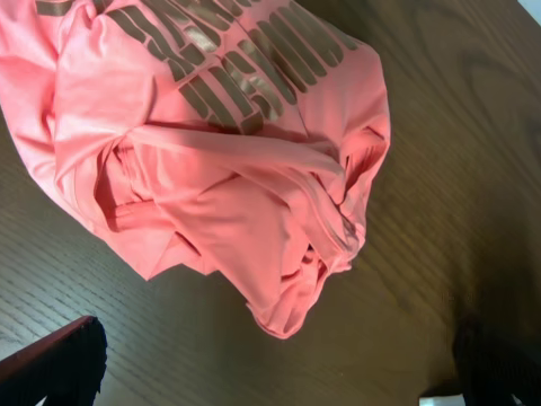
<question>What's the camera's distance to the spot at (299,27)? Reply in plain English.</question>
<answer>Along the camera's viewing axis, the spot at (299,27) is 0.281 meters out.</answer>
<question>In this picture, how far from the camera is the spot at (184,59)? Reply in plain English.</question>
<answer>Looking through the camera, the spot at (184,59) is about 0.259 meters away.</answer>
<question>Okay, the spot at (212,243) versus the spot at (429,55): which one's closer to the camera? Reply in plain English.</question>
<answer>Between the spot at (212,243) and the spot at (429,55), the lens is nearest to the spot at (212,243).</answer>
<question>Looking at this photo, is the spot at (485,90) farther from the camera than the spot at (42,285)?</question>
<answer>Yes.</answer>
